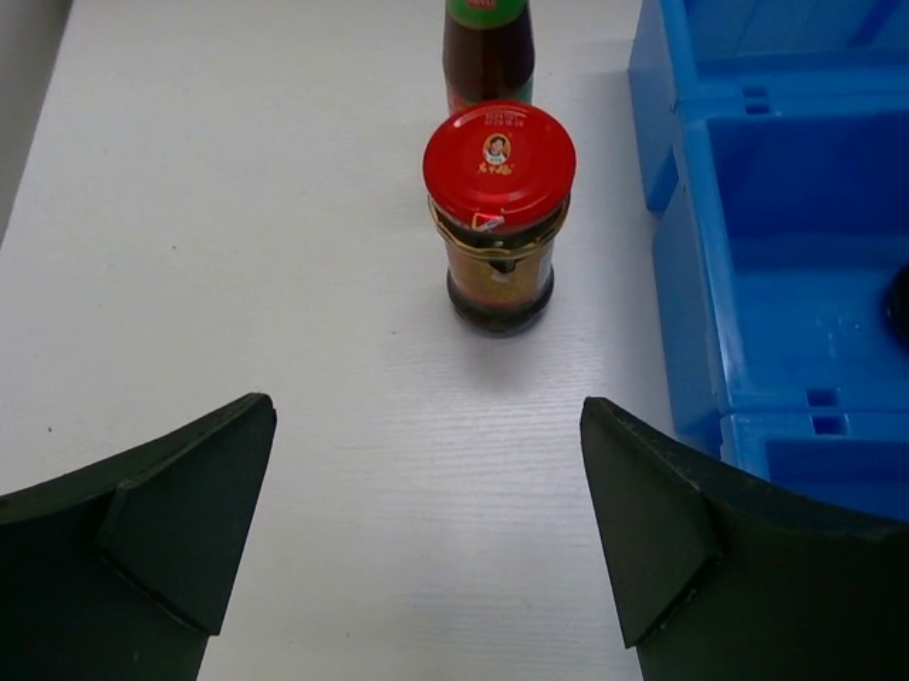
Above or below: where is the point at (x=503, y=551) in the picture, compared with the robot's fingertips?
In the picture, the point at (x=503, y=551) is below the robot's fingertips.

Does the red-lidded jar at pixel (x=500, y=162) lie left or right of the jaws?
Right, judging by the image.

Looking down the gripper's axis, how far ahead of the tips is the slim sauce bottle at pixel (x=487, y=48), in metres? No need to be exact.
Close to 0.22 m.

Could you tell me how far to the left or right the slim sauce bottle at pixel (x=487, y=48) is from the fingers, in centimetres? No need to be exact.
3 cm to the right, roughly.

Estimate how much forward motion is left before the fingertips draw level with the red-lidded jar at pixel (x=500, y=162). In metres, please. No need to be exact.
Roughly 0.13 m ahead of the tips.

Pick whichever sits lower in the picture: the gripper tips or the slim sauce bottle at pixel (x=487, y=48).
The gripper tips are lower in the picture.

